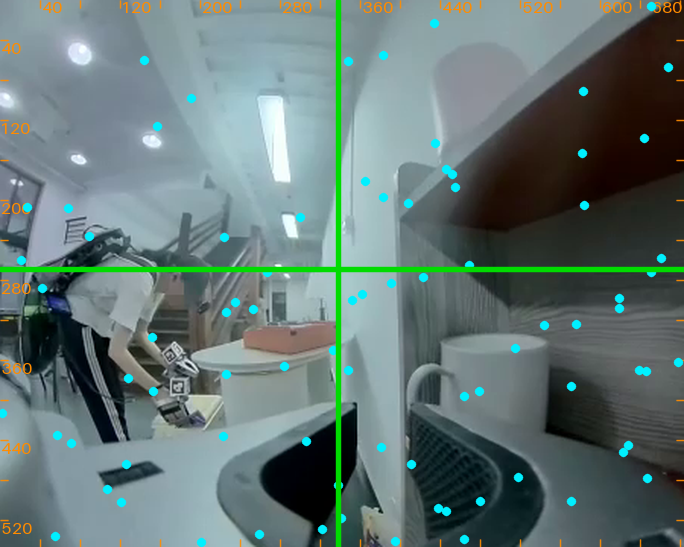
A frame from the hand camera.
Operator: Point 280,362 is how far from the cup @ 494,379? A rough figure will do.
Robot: Just about 594mm.
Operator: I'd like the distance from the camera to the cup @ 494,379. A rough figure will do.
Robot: 116mm or so.
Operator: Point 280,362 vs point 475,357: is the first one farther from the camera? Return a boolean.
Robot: true
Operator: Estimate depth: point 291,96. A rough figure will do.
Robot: 1824mm or so.
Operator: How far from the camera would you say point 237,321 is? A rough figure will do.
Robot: Its depth is about 3635mm.
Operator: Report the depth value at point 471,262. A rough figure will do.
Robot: The camera is 211mm from point 471,262.
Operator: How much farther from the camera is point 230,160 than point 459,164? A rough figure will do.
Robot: 2459mm behind.
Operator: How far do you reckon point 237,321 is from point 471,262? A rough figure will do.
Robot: My estimate is 3959mm.
